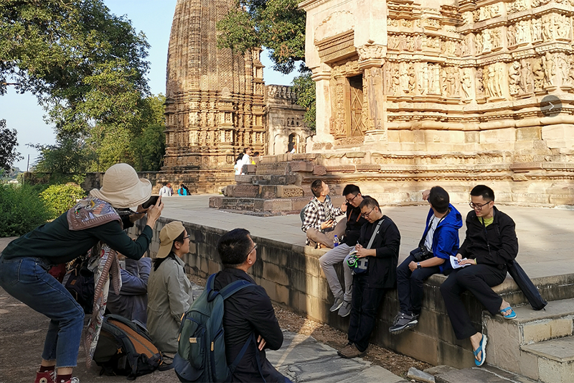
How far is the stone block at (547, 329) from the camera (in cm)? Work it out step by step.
Edge pixels: (522, 334), (573, 324)
Real span ≈ 37.7 cm
Span in the image = √((573 - 522)² + (334 - 324)²) = 52 px
Focal length ≈ 510 px
Depth = focal length × real span / span in the image = 510 × 37.7 / 52 = 369.8 cm
